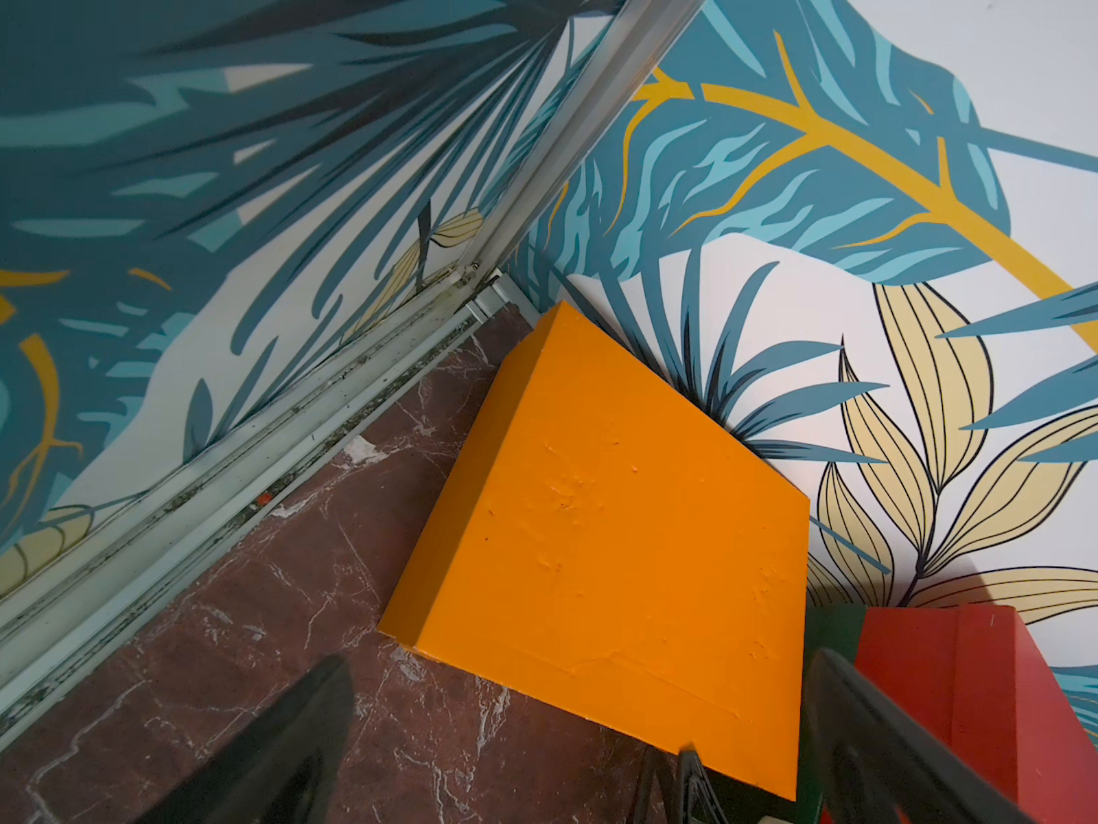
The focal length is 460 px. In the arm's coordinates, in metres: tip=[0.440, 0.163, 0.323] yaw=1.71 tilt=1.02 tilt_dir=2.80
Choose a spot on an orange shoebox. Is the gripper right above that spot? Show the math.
Orange shoebox: pixel (604, 579)
Where the gripper would land: (312, 630)
Gap right in the picture: about 0.157 m
Gap up in the picture: about 0.031 m
Picture right, in the arm's axes = (cos(yaw), sin(yaw)) = (cos(1.71), sin(1.71)) = (-0.139, 0.990)
Picture up, in the arm's axes = (-sin(yaw), cos(yaw)) = (-0.990, -0.139)
Move = gap right * picture right + gap up * picture up = 0.157 * (-0.139, 0.990) + 0.031 * (-0.990, -0.139) = (-0.053, 0.151) m
New position = tip + move = (0.440, 0.163) + (-0.053, 0.151) = (0.387, 0.314) m
Length of the move = sqrt((-0.053)^2 + 0.151^2) = 0.160 m
Lined up (within 0.02 m)? 0.160 >= 0.02, so no
